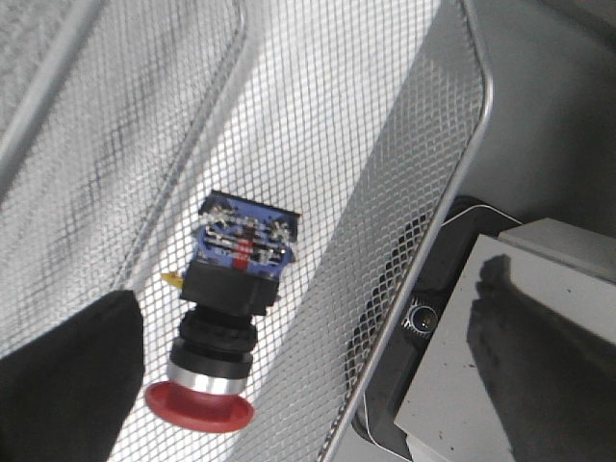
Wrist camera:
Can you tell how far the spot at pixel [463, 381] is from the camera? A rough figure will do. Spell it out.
eighty-six centimetres
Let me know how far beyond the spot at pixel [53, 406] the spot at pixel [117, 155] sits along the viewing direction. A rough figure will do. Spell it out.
twenty centimetres
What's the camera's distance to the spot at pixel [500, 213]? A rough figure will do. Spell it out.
one hundred one centimetres
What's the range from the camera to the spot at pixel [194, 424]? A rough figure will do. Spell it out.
sixteen centimetres
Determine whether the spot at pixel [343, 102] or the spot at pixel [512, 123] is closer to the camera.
the spot at pixel [343, 102]
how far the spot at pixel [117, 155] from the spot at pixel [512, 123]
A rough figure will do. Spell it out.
one hundred six centimetres
